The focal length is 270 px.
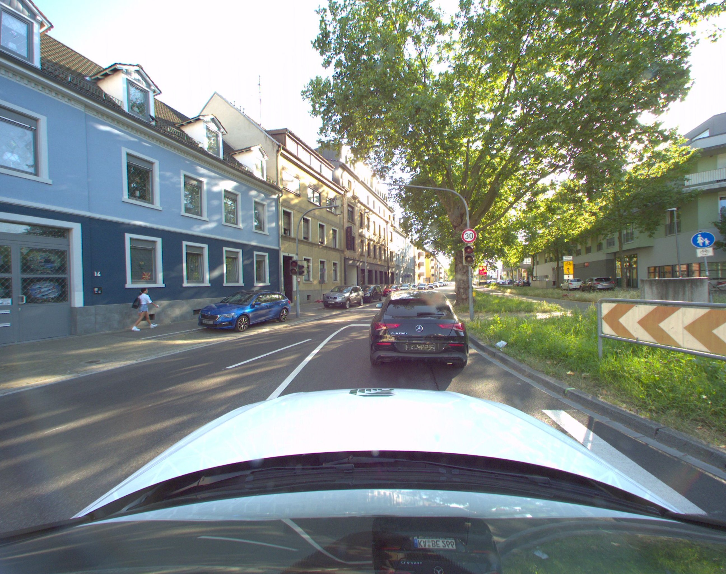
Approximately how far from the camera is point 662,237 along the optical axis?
26.4 metres

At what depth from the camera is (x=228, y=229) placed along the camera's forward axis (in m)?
15.1

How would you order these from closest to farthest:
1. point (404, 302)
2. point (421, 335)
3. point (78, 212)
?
point (421, 335), point (404, 302), point (78, 212)

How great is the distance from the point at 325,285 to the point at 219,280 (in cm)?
1125

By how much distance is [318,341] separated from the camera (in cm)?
773

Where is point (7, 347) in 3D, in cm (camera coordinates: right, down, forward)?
(-1014, 173, 765)

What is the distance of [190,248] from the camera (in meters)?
13.2

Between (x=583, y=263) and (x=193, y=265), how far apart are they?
175 feet

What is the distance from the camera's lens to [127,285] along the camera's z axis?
417 inches

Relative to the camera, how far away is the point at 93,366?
6.19 m

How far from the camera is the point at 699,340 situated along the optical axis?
3254 millimetres

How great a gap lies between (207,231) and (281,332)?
793cm

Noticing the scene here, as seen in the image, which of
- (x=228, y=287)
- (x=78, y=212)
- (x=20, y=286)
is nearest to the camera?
(x=20, y=286)

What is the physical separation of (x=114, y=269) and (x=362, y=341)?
32.8 ft

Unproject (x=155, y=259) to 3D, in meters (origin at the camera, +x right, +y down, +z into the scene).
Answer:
(-9.17, -1.11, 11.69)

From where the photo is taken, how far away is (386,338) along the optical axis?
14.8 feet

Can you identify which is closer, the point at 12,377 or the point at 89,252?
the point at 12,377

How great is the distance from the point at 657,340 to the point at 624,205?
2511cm

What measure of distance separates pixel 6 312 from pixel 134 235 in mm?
4183

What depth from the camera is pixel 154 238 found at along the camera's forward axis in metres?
11.6

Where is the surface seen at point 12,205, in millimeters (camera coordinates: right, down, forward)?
(-10417, -2305, 7948)

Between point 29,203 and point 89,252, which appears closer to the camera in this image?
point 29,203

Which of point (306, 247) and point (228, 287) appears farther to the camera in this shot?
point (306, 247)
